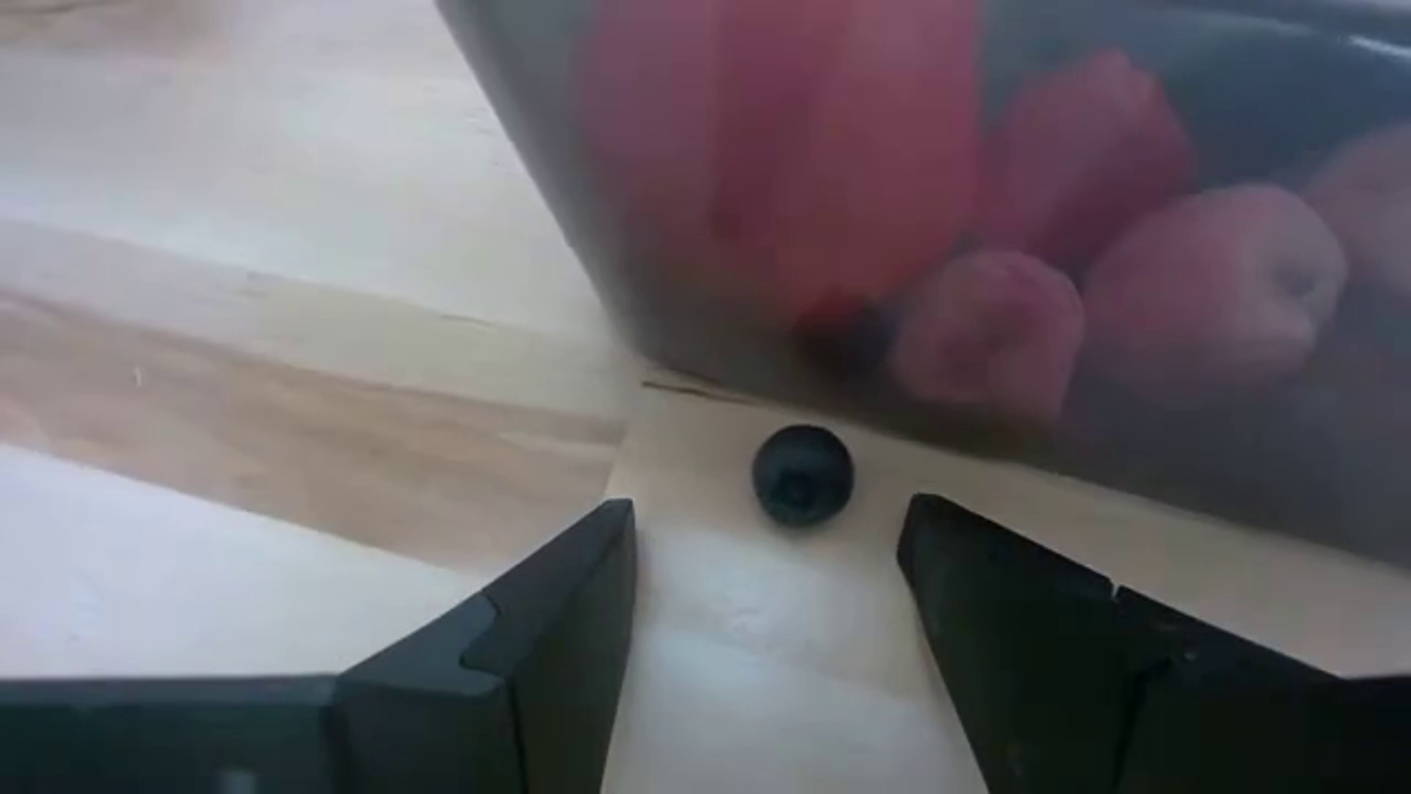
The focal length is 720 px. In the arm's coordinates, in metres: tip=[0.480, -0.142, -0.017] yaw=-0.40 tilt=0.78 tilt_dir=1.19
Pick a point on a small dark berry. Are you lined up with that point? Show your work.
Small dark berry: at (803, 473)
Going straight down, the gripper lands at: (776, 520)
Error right in the image ≈ 0.004 m
Error up in the image ≈ 0.006 m
Image right, in the arm's axes = (cos(yaw), sin(yaw)) = (cos(-0.40), sin(-0.40)) = (0.921, -0.389)
Image up, in the arm's axes = (-sin(yaw), cos(yaw)) = (0.389, 0.921)
Move = error right · image right + error up · image up = 0.004 · (0.921, -0.389) + 0.006 · (0.389, 0.921) = (0.006, 0.004) m
Target = tip + move = (0.480, -0.142) + (0.006, 0.004) = (0.486, -0.138) m
Distance to move = √(0.006² + 0.004²) = 0.007 m
Lined up (within 0.02 m)? 0.007 < 0.02, so yes
